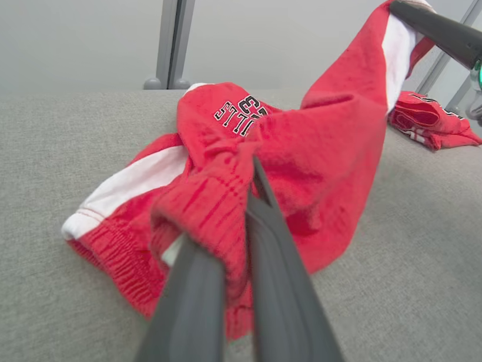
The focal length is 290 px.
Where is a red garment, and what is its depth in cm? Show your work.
Position in the image: (434, 126)
Edge pixels: (426, 146), (446, 111)
Size in the image = √((446 - 426)² + (146 - 111)²) = 40 px
Actual size ≈ 5.9 cm
Depth = focal length · actual size / size in the image = 290 · 5.9 / 40 = 42.8 cm
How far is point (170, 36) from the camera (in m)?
0.615
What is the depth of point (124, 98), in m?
0.341
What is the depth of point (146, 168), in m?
0.202
